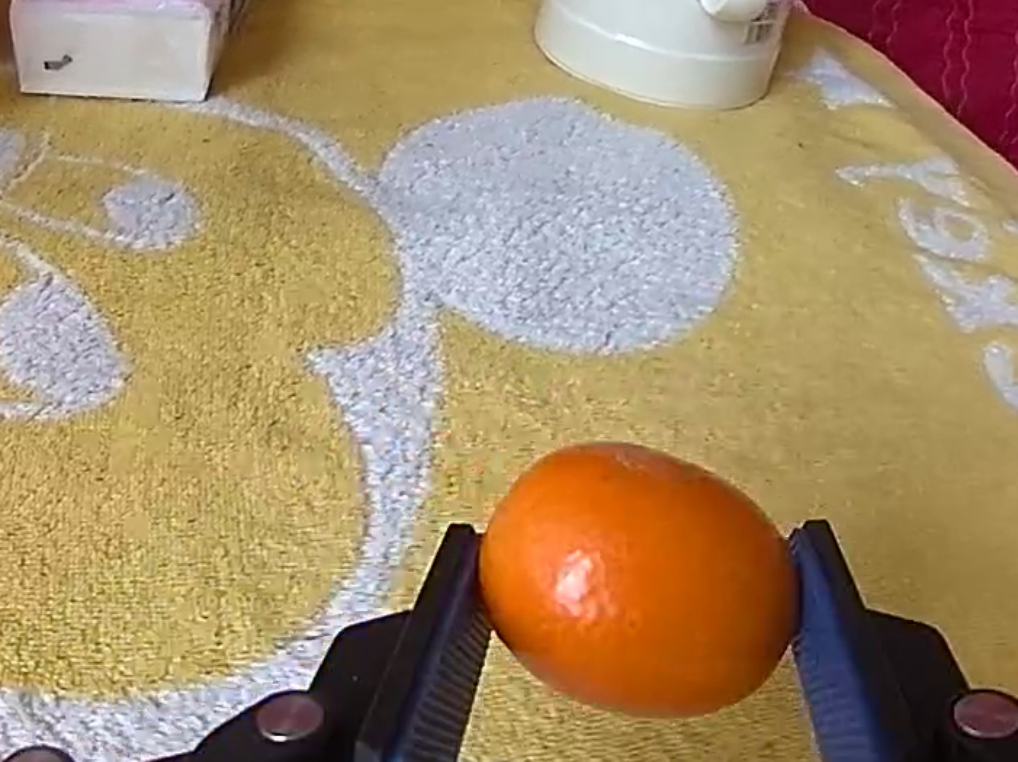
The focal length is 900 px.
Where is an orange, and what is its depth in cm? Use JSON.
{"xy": [633, 581], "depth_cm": 10.0}
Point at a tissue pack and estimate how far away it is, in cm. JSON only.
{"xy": [134, 5], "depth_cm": 30.1}
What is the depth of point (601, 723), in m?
0.180
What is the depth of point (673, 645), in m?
0.099
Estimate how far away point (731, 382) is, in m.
0.274
